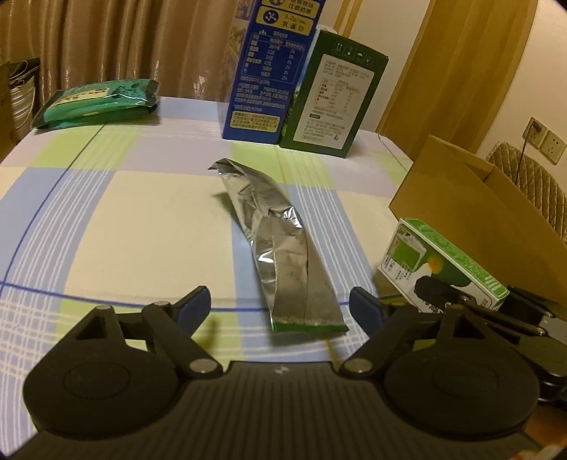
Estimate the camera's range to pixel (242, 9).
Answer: 31.7 cm
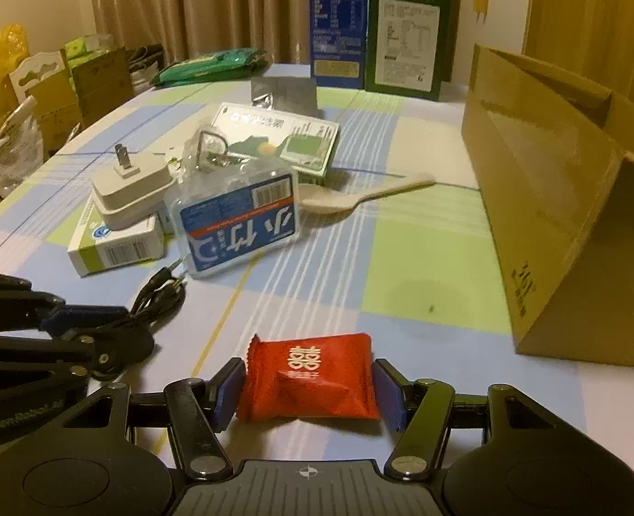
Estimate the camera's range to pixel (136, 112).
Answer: 48.5 cm
